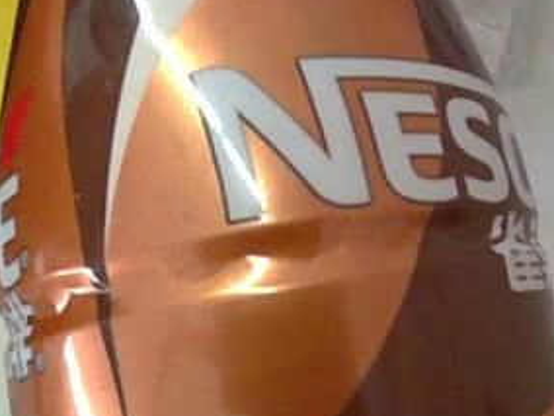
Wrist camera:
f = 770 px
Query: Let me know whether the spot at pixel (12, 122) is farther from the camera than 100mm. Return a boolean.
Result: False
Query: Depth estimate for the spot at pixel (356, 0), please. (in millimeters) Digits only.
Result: 66
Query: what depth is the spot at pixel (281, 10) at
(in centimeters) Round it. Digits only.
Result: 6
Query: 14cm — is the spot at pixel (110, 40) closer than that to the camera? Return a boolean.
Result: True
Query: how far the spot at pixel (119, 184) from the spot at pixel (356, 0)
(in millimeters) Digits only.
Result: 25
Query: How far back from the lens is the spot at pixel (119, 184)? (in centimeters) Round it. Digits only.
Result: 6
